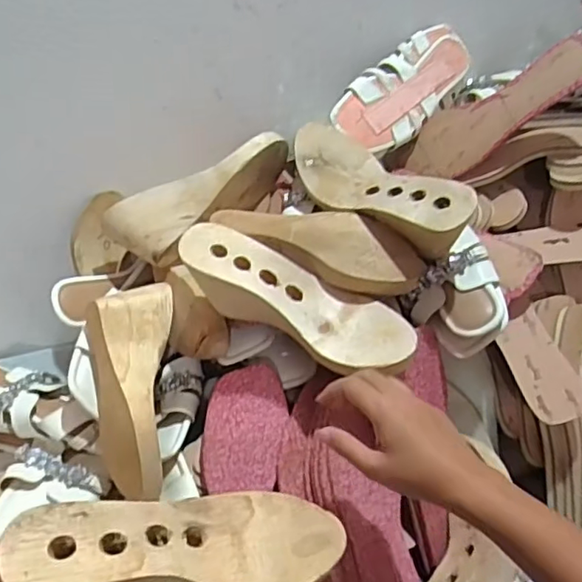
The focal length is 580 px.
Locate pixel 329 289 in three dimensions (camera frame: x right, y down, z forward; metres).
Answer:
(0.037, -0.002, 0.570)

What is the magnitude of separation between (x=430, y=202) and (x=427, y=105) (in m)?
0.21

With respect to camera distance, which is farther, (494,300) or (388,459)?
(494,300)

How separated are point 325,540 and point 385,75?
19.91 inches

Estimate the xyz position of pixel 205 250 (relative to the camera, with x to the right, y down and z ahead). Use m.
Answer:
(-0.079, -0.038, 0.538)

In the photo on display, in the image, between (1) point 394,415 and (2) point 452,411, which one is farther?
(2) point 452,411

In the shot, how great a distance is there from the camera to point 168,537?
1.358 ft

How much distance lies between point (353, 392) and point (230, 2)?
0.45m

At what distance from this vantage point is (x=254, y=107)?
704mm

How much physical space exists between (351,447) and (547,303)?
306 mm

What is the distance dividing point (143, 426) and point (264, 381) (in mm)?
125

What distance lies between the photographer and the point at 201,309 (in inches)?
23.49

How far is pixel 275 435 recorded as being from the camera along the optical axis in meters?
0.57

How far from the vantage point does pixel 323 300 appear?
562 millimetres

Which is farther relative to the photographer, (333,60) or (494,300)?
(333,60)

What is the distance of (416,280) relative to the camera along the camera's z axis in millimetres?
560

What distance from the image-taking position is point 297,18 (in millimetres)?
676

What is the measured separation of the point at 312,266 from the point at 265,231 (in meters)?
0.06

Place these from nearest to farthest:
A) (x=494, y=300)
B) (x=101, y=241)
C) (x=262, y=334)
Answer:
(x=494, y=300) → (x=262, y=334) → (x=101, y=241)

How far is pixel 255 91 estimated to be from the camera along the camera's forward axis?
69.6cm

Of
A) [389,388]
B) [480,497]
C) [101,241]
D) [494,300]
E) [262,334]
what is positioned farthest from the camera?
[101,241]

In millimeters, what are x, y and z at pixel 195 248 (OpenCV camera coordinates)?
(-89, -39, 537)

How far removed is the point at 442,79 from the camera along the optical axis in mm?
706
